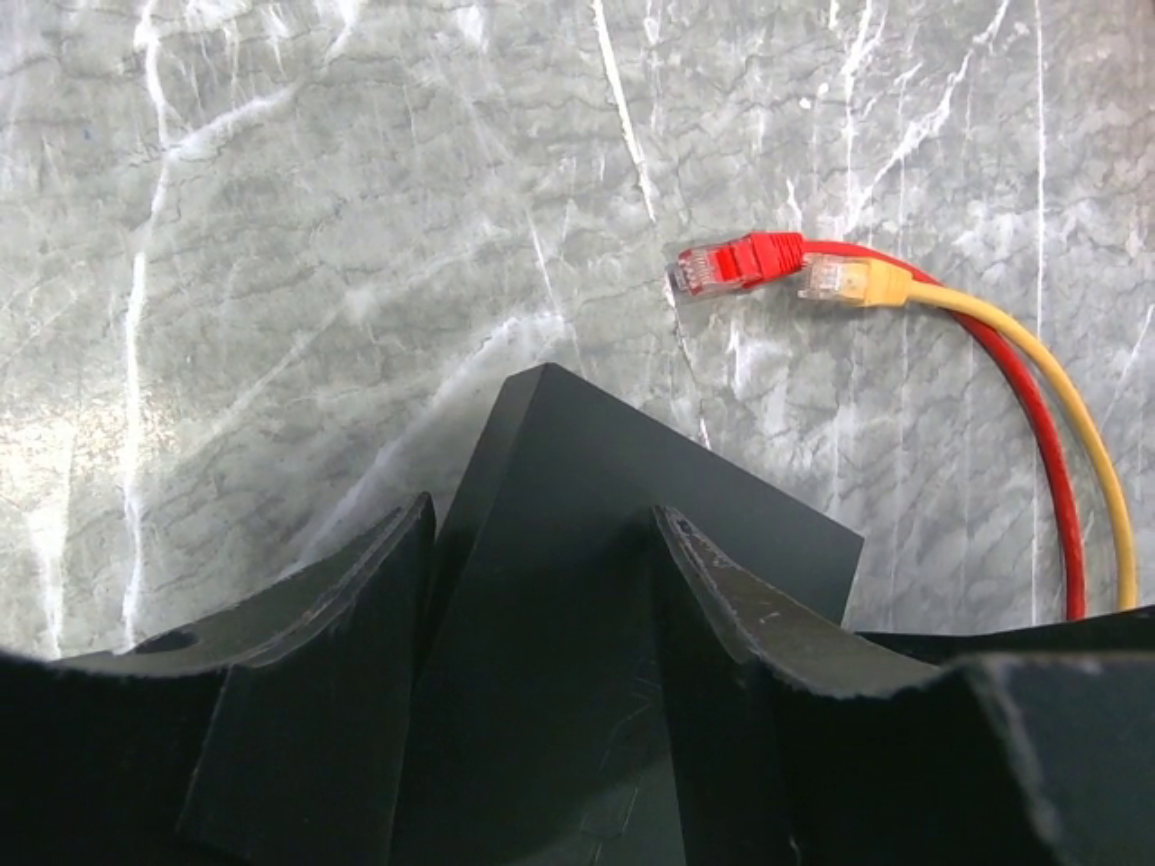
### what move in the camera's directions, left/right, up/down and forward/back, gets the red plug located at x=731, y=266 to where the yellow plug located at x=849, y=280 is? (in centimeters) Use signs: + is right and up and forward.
3.6, -0.1, 1.2

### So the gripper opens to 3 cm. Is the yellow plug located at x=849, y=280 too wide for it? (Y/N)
N

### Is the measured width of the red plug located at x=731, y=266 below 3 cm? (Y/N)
Y

